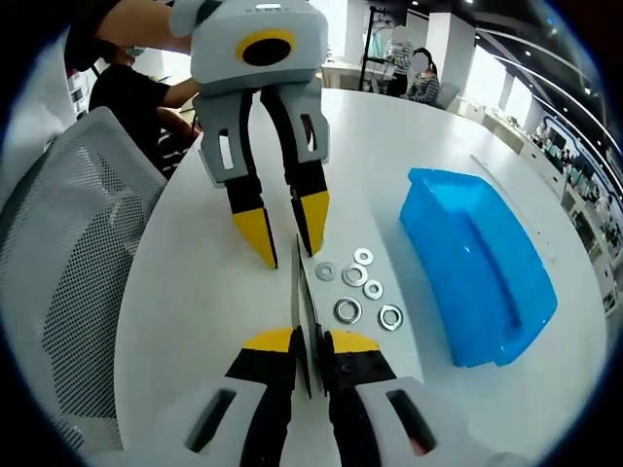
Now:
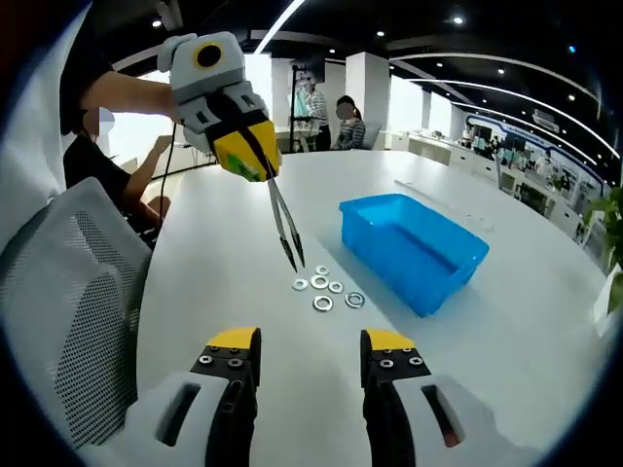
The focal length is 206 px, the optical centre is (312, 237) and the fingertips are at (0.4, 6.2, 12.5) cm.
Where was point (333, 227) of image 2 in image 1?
[394, 198]
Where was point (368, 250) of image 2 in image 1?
[428, 243]
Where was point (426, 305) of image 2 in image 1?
[470, 357]
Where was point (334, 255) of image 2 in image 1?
[385, 237]
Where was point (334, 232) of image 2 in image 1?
[393, 204]
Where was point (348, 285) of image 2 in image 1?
[390, 291]
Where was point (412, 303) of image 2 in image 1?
[456, 345]
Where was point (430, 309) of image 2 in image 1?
[472, 362]
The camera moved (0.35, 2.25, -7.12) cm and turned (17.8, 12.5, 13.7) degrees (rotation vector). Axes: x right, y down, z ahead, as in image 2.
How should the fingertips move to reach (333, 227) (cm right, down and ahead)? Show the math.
Same point in image 1: (394, 198)
Lens distortion: too large to triangulate
Depth by eye ≈ 30.8 cm
Right of the camera = (x − centre x) × depth ÷ focal length = (333 − 312) × 30.8 ÷ 206 = 3.1 cm
Down from the camera = (y − centre y) × depth ÷ focal length = (227 − 237) × 30.8 ÷ 206 = -1.5 cm
From the fingertips = (right, down, depth) − fingertips = (3.1, -1.5, 30.8) − (0.4, 6.2, 12.5) = (2.7, -7.7, 18.3) cm
Between the fingers? no
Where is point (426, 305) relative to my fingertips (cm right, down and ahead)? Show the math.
Same point in image 1: (470, 357)
Lens distortion: too large to triangulate
Depth by eye ≈ 15.8 cm
Right of the camera ≈ 10.3 cm
Down from the camera ≈ 6.1 cm
From the fingertips = (right, down, depth) − fingertips = (10.3, 6.1, 15.8) − (0.4, 6.2, 12.5) = (9.9, -0.1, 3.3) cm
Between the fingers? no
